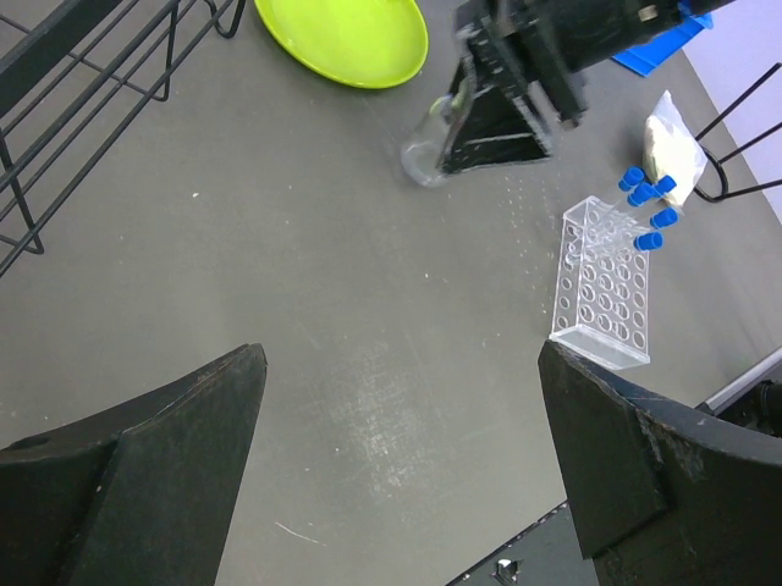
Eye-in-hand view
How deep is the blue cap at 653,241 relative to the fingertips, in the gripper's pointing direction?
Answer:
roughly 17cm
How deep is the black base rail at 77,23 relative to the fingertips, in the gripper's pointing direction?
Answer:
roughly 10cm
how far sideways is the black base rail at 77,23 from the tool tip
Answer:
left: 11cm
Is the blue cap at 653,241 on the left or right of the gripper as seen in the photo?
Answer:
right
